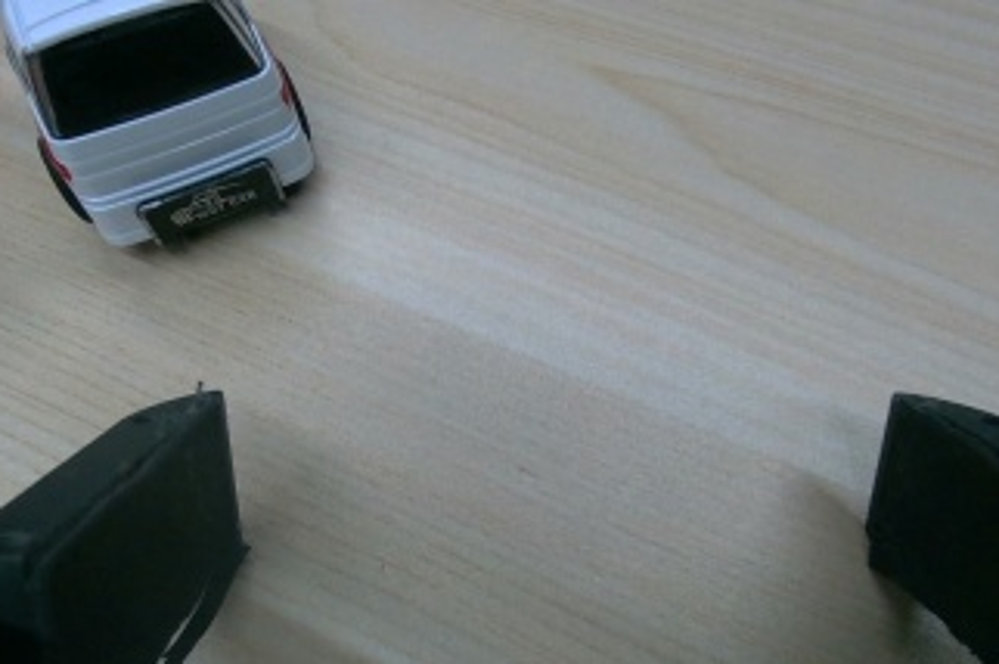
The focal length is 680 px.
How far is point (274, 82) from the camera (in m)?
0.108
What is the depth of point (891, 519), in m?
0.081
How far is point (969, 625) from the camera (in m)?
0.071
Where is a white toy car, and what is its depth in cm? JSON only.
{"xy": [162, 94], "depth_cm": 10.2}
